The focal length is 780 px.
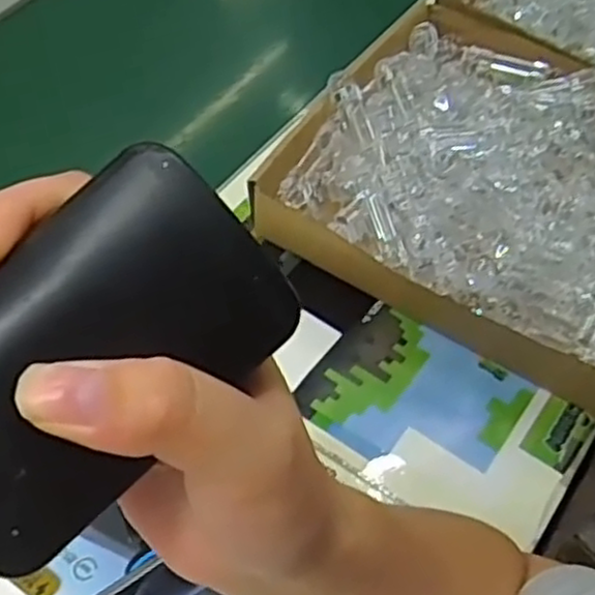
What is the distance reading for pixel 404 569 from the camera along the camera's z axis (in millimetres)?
265

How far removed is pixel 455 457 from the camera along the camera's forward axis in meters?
0.492

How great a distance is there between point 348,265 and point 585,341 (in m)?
0.168

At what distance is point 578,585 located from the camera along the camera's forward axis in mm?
339

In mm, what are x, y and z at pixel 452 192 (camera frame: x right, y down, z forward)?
(106, -70, 529)

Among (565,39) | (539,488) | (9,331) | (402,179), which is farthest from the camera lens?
(565,39)

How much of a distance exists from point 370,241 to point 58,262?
1.325 ft

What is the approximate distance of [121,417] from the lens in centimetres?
15.4

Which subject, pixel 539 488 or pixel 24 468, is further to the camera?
pixel 539 488

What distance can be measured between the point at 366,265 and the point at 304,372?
0.281 feet

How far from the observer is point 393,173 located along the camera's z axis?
551mm

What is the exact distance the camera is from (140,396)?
15.4cm

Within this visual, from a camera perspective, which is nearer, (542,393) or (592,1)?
(542,393)

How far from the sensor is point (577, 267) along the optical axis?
1.695ft

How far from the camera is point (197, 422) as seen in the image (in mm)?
159

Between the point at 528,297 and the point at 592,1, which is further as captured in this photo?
the point at 592,1

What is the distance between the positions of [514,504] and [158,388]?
378 millimetres

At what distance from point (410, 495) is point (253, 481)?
0.331 metres

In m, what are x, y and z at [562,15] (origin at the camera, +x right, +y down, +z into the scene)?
(0.228, -0.242, 0.672)

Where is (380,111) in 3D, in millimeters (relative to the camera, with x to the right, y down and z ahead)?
(63, -140, 594)

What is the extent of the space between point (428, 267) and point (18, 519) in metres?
0.419

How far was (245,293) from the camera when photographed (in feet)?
0.567

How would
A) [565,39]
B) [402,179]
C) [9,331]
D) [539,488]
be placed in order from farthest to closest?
[565,39] → [402,179] → [539,488] → [9,331]
